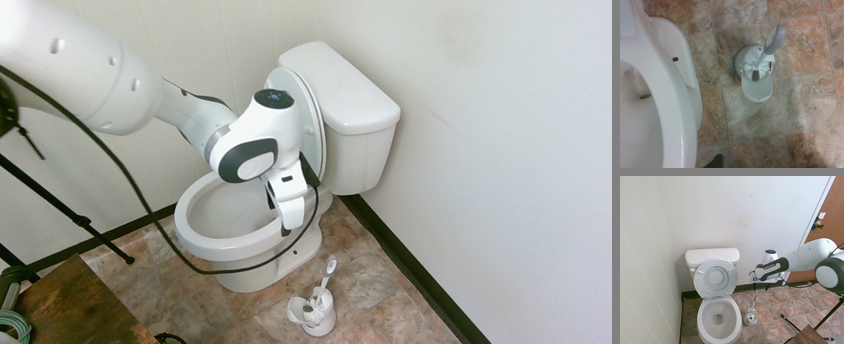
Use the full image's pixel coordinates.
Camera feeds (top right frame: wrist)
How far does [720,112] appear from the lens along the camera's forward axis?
731 mm

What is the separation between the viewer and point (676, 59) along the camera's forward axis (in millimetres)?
715

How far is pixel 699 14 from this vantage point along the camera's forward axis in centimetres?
73.1

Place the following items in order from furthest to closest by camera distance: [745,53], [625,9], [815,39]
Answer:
[815,39] → [745,53] → [625,9]

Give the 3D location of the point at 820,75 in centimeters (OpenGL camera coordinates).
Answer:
(29.6, 2.0, -72.2)

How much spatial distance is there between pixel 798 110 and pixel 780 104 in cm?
6.2

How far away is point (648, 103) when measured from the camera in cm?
60.4

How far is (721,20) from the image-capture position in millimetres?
729

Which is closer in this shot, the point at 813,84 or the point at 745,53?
the point at 745,53

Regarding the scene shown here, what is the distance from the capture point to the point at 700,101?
28.36 inches

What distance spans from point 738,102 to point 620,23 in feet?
1.625

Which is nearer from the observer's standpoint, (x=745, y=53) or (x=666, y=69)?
(x=666, y=69)

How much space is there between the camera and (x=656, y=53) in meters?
0.380

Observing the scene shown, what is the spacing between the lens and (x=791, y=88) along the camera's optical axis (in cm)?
72.3

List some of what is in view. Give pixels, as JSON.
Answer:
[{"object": "white toilet brush", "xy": [772, 40]}]

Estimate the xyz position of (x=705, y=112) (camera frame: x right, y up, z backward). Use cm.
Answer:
(-9.3, -10.5, -73.2)

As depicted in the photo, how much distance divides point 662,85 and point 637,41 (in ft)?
0.292

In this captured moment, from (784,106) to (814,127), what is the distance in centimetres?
12.1
